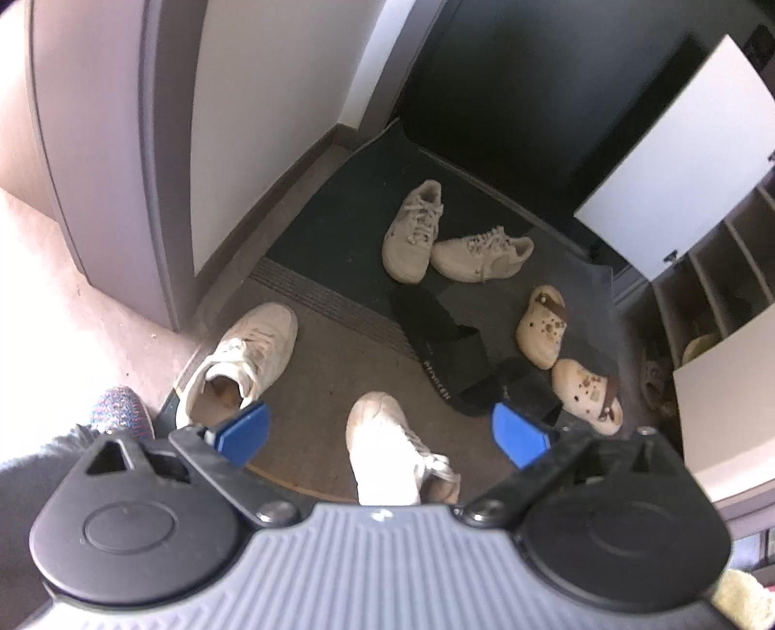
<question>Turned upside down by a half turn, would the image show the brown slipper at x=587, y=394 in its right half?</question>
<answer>no</answer>
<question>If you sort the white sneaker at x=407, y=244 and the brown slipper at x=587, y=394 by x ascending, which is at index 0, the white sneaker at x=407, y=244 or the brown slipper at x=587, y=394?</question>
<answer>the white sneaker</answer>
